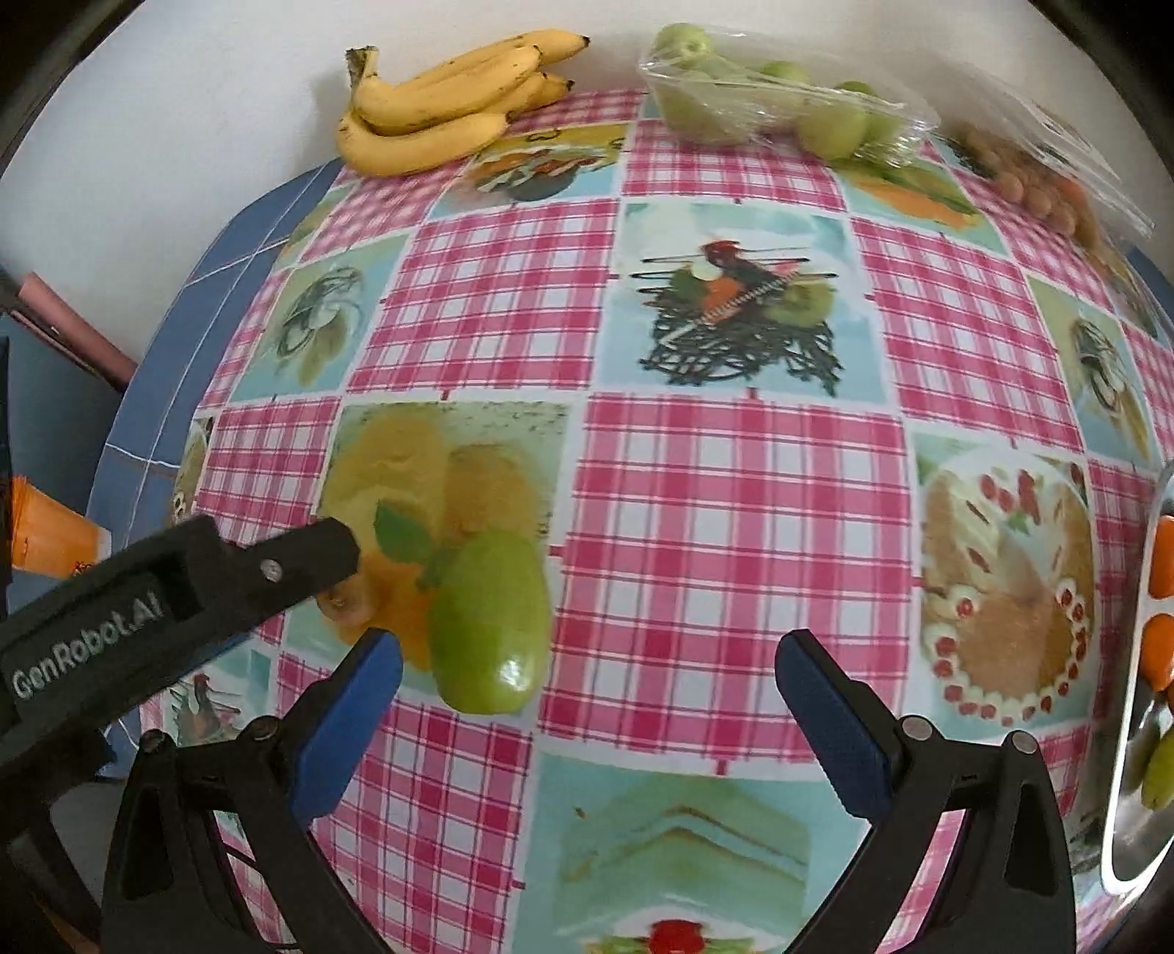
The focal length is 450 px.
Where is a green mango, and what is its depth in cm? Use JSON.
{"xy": [491, 604], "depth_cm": 11.9}
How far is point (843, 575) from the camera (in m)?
0.127
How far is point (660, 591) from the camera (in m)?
0.139
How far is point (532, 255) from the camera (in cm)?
19.6
